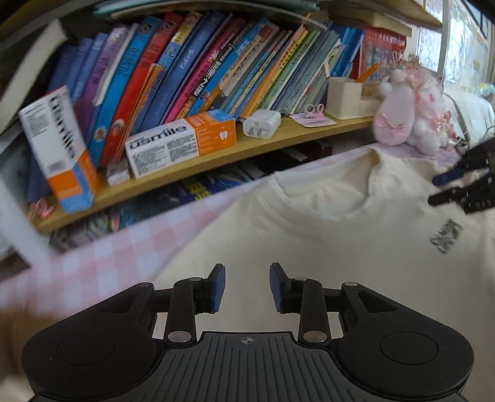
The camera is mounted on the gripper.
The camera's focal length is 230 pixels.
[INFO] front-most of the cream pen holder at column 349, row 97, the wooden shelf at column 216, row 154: the wooden shelf
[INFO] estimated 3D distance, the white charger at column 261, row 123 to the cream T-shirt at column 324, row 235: 180 mm
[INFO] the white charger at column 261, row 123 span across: 53 mm
